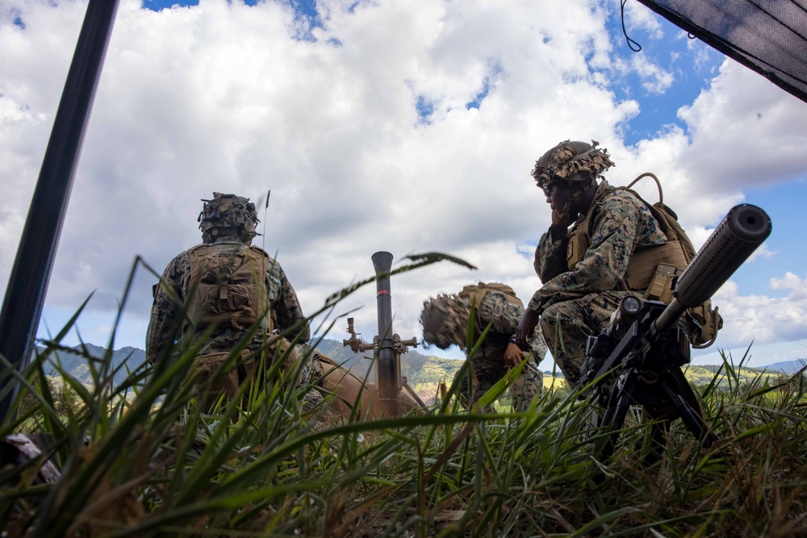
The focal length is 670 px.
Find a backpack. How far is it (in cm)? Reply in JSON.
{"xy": [659, 264], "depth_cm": 211.4}
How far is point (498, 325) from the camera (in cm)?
268.6
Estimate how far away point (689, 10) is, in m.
2.006
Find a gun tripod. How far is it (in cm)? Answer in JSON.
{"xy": [654, 403], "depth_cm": 125.5}
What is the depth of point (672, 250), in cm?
211.4
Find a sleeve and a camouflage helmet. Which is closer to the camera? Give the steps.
Sleeve: pixel (597, 256), depth ≈ 203.9 cm
Camouflage helmet: pixel (571, 164), depth ≈ 234.8 cm
Comparison: 203.9 < 234.8
Answer: sleeve
